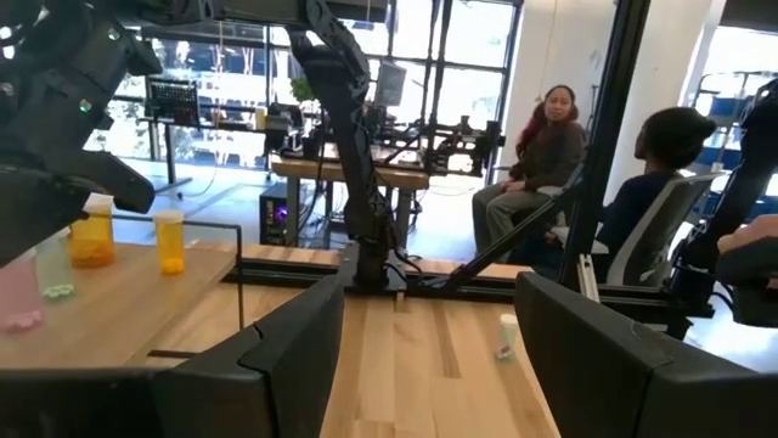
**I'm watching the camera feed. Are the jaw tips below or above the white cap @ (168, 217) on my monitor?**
Below

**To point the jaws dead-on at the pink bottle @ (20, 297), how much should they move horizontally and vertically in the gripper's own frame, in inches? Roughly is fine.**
11 inches left, 4 inches down

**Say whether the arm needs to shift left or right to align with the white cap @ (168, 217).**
Left

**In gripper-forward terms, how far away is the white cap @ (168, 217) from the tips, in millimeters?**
265 millimeters

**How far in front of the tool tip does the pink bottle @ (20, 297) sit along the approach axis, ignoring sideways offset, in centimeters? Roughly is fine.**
15 centimeters

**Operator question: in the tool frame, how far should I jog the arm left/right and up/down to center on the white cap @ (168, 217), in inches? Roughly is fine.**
9 inches left, 3 inches down

